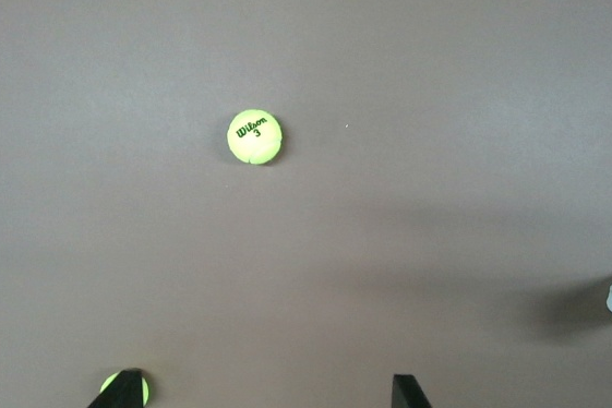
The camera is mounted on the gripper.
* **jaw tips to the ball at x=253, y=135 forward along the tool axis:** 14.4 in
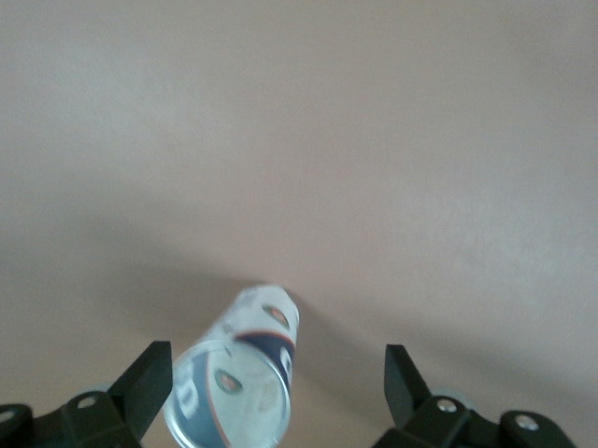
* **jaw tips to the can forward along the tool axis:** 2.5 in
